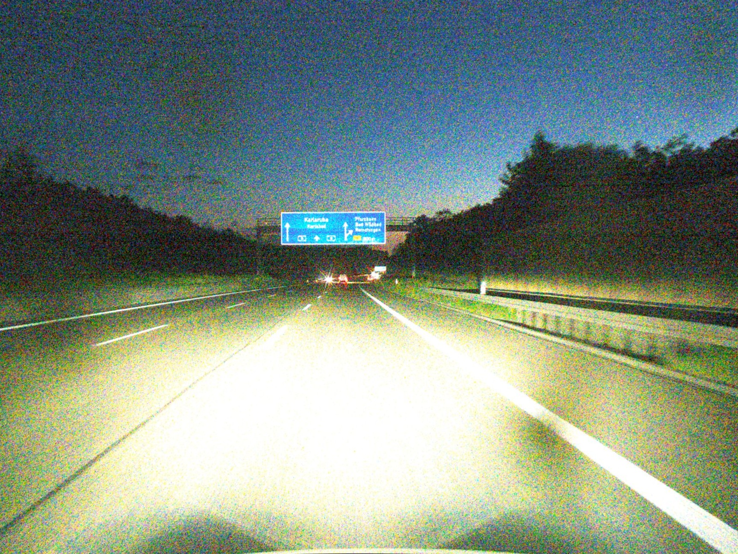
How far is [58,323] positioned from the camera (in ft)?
71.9

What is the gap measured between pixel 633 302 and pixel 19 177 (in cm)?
7334

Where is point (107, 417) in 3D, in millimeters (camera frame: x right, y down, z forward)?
(-2808, 1433, 7959)

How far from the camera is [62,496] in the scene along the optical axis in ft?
16.7

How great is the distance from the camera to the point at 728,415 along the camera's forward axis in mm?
8563

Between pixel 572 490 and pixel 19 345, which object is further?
pixel 19 345

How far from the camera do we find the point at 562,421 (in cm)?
816

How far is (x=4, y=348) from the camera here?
48.8ft

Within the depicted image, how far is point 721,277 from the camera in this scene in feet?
50.8

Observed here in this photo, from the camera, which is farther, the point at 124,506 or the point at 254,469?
the point at 254,469

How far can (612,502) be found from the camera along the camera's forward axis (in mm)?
5318

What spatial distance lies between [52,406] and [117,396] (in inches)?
33.7

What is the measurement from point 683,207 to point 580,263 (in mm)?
7448

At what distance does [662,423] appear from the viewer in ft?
26.7

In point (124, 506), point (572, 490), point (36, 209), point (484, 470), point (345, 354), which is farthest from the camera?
point (36, 209)

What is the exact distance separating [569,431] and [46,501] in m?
4.93

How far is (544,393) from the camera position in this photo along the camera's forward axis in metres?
10.0

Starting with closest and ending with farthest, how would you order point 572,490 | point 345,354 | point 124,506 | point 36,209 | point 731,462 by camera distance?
point 124,506 < point 572,490 < point 731,462 < point 345,354 < point 36,209

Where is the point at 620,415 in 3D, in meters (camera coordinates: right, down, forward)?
(2.86, 1.50, 8.56)

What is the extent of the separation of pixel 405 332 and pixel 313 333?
2646 millimetres

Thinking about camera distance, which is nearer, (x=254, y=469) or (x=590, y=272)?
(x=254, y=469)

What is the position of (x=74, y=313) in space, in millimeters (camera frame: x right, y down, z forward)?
(-10771, 1257, 27028)

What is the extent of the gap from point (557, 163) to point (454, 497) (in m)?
43.5
